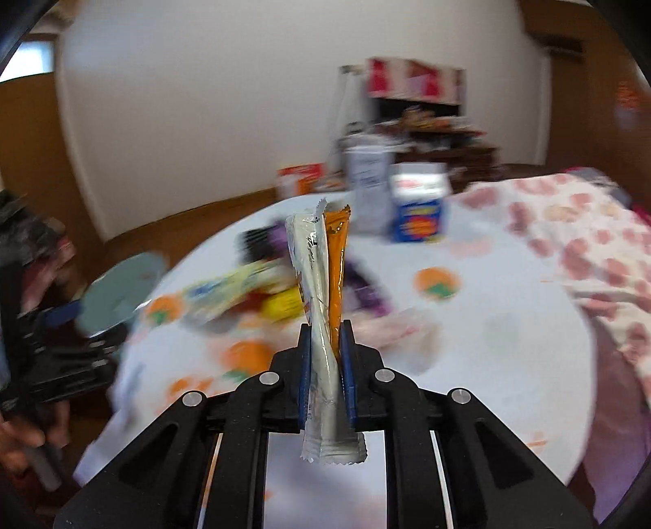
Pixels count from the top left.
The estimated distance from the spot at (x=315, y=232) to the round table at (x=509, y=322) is 24.1 centimeters.
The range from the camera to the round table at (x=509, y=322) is 21.6 centimeters.
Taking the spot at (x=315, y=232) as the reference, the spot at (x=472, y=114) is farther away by 182.8 centimeters.
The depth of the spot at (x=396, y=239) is 35.7 centimeters.
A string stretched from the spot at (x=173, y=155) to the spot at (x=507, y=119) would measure 363.8 centimeters.
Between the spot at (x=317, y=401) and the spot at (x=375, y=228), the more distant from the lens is the spot at (x=375, y=228).
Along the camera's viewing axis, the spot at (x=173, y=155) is 165.7 centimeters out.
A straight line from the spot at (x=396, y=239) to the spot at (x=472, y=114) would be 271.1 centimeters long.
